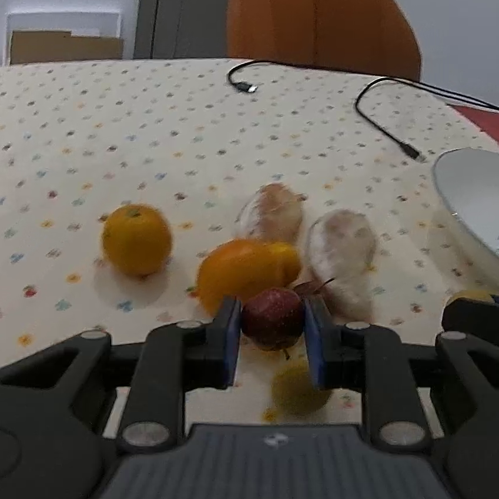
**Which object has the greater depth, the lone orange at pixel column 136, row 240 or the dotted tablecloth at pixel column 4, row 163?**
the dotted tablecloth

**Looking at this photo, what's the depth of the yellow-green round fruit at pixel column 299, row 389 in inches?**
7.2 inches

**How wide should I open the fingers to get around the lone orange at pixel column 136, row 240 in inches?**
1.5 inches

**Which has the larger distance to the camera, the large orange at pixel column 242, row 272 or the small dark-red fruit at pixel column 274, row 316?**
the large orange

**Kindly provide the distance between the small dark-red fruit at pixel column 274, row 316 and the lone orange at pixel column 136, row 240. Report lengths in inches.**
4.3 inches

